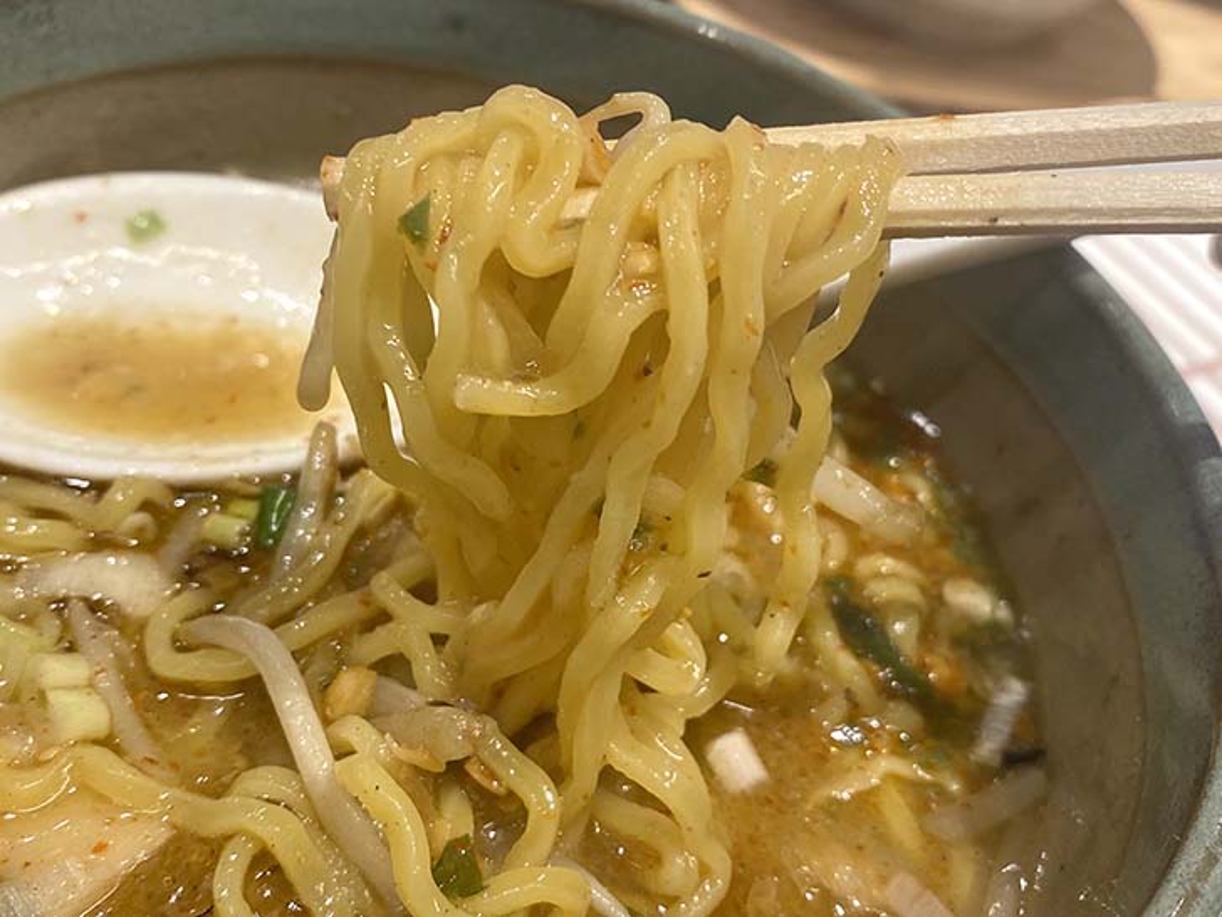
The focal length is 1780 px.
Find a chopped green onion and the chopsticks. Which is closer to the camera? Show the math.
Chopped green onion: at (875, 644), depth ~ 33.5 cm
Chopsticks: at (1048, 193), depth ~ 26.5 cm
Depths: 26.5 < 33.5
Closer: chopsticks
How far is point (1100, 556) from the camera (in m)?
0.318
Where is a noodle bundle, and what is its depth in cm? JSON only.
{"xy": [598, 403], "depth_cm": 26.6}
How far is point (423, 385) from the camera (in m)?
0.260
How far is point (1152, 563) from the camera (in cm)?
30.1
